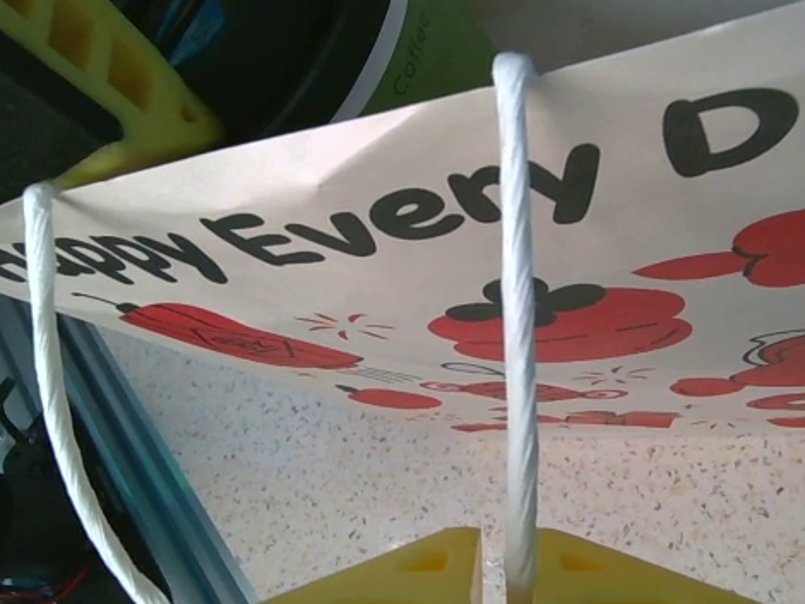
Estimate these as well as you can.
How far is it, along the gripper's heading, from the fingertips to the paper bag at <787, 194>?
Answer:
1.0 inches.
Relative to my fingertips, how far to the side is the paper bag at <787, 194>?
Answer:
Right: 1.6 inches.
